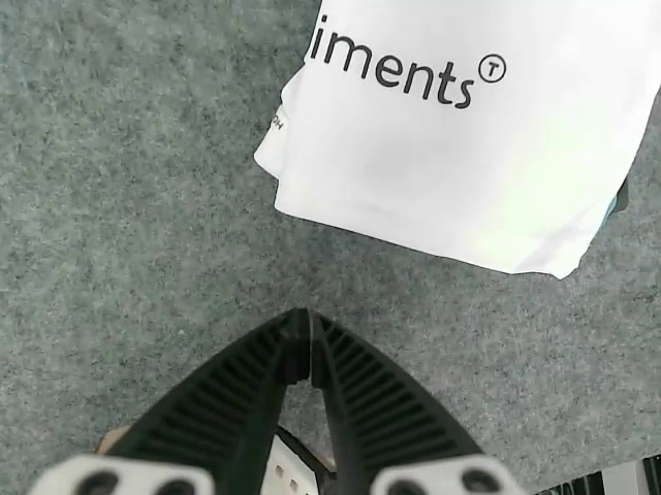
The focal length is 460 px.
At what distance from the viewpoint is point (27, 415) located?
0.766 feet

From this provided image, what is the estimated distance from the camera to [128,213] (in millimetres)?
229

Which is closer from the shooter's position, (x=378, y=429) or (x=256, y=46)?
(x=378, y=429)

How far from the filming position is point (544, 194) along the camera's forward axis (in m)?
0.202

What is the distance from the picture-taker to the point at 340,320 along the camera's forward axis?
248 millimetres

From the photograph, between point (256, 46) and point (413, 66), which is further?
point (256, 46)

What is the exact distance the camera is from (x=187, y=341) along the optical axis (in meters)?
0.239

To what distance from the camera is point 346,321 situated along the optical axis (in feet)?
0.816

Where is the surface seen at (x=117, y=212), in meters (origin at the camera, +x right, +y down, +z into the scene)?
(-0.109, -0.017, 0.228)

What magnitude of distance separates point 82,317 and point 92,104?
0.103m

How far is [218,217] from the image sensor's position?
0.769 feet

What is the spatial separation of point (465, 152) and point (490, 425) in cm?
15.8

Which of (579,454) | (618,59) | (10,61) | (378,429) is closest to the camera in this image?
(378,429)

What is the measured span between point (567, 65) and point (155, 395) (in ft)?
0.808

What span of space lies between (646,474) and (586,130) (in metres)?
0.225

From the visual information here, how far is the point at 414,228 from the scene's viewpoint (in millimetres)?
208

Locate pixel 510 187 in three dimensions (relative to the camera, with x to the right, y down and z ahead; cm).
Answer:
(7.4, -2.7, 20.4)
